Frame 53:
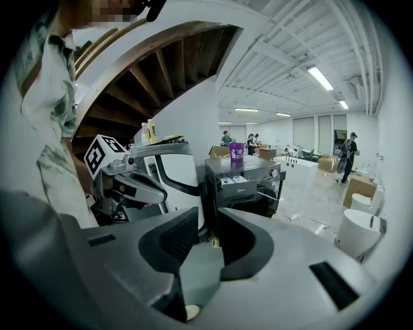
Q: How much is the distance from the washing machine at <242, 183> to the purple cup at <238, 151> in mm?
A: 523 mm.
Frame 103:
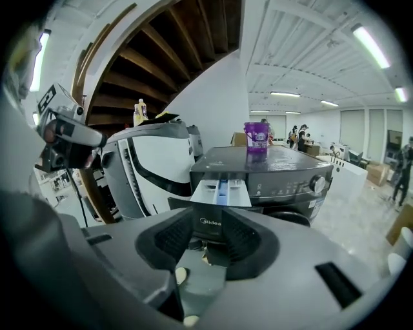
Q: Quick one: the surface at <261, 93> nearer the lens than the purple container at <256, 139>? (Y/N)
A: N.
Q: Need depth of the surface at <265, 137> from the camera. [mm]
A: 537 mm.
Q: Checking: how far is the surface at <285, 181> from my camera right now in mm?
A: 278 mm.
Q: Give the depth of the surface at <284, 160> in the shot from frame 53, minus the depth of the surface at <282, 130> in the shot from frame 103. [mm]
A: -2193 mm.
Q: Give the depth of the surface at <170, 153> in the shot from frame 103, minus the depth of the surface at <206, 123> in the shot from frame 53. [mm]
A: -1511 mm.
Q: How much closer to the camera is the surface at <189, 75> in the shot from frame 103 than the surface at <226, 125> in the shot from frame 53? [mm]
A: 4504 mm.
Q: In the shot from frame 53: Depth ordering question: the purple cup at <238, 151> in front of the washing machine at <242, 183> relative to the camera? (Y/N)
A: N.
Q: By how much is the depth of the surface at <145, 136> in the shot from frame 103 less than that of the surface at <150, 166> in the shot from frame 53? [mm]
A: 147 mm.
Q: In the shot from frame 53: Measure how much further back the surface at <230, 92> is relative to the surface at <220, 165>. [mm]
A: 2013 mm.
